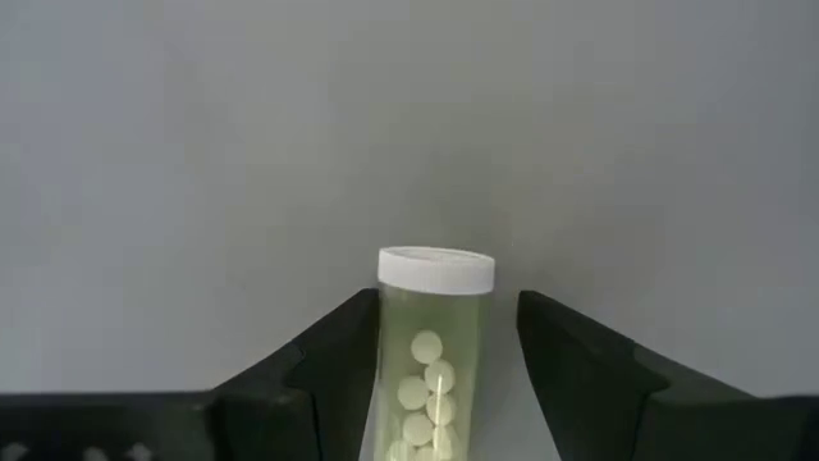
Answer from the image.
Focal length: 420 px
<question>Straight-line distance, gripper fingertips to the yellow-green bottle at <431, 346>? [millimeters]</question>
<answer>approx 13 millimeters</answer>
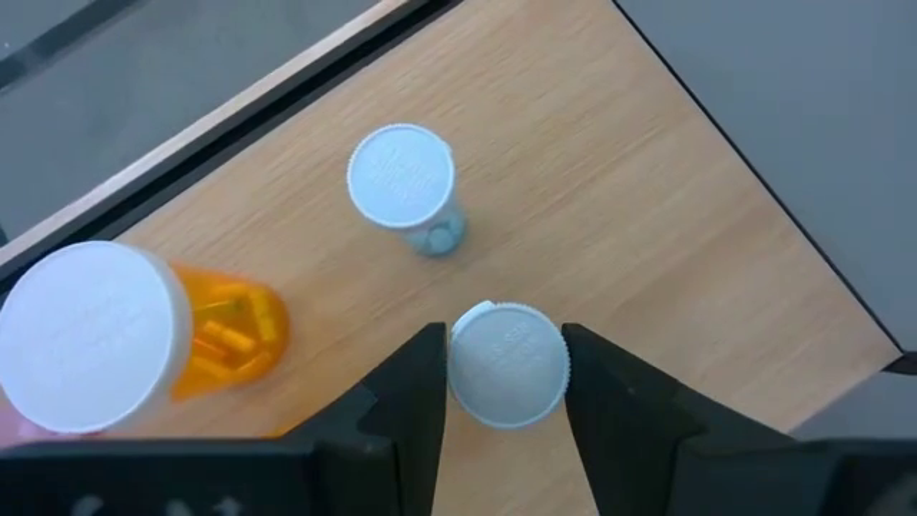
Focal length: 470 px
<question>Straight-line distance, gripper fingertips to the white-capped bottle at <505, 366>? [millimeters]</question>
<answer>approx 12 millimeters</answer>
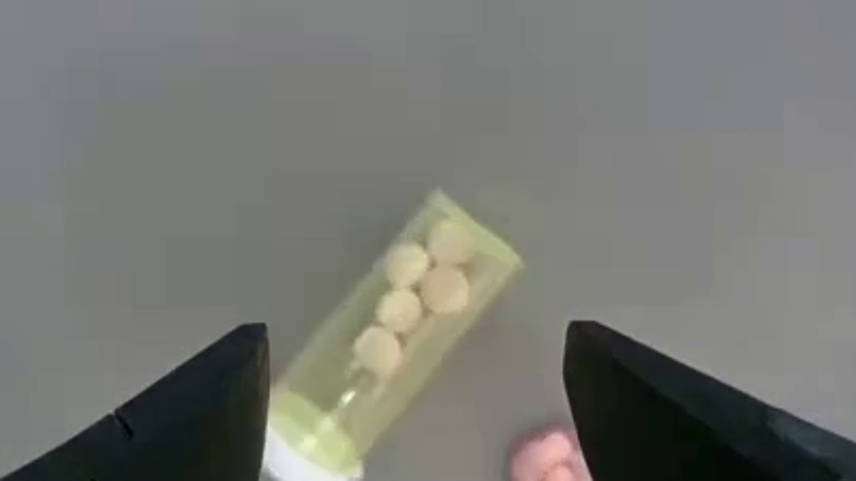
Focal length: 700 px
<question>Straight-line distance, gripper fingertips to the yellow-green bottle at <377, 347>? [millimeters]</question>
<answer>approx 36 millimeters</answer>
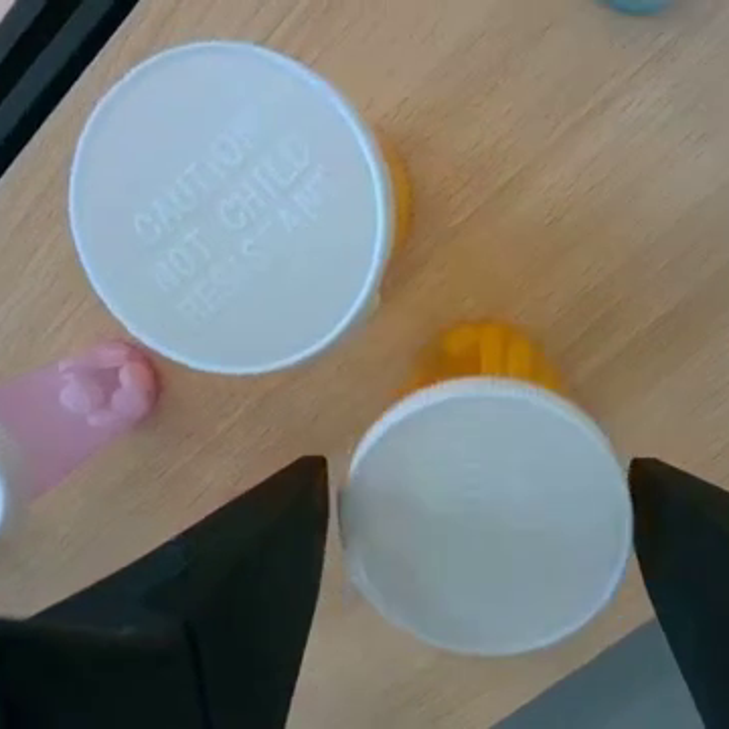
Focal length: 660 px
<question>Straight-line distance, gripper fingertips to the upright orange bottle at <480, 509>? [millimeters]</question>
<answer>approx 12 millimeters</answer>
